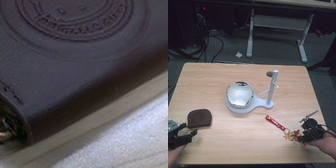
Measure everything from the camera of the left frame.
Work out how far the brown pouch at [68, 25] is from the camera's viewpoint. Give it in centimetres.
13.2 centimetres
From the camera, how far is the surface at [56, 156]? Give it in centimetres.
12.7 centimetres
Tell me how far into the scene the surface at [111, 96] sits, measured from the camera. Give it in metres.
0.131 metres
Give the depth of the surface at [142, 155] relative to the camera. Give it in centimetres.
13.5 centimetres
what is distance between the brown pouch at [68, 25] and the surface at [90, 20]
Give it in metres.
0.009 metres
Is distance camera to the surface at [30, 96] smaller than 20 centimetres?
yes
